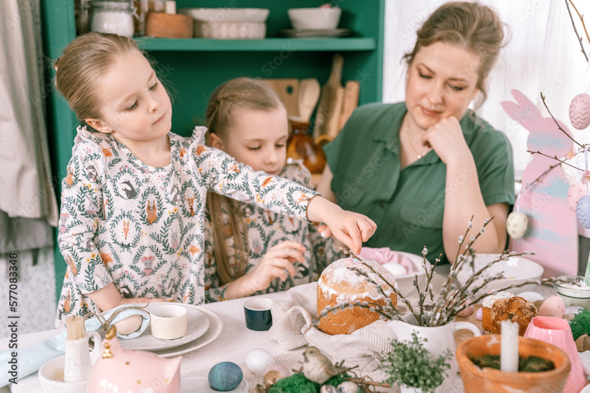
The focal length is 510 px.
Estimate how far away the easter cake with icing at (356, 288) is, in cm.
100.1
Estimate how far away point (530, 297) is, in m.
1.161
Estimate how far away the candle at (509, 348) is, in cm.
66.7
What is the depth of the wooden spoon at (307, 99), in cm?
262.5
